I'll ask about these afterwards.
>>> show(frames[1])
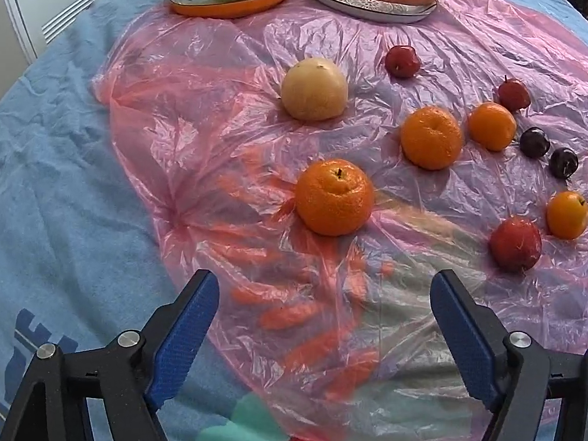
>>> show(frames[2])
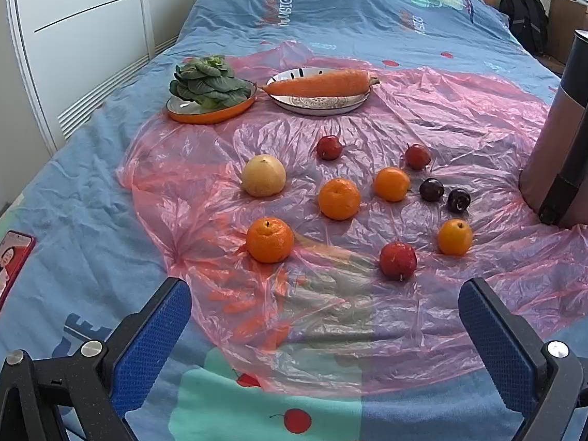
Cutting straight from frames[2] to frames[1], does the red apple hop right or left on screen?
right
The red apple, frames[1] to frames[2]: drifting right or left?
left
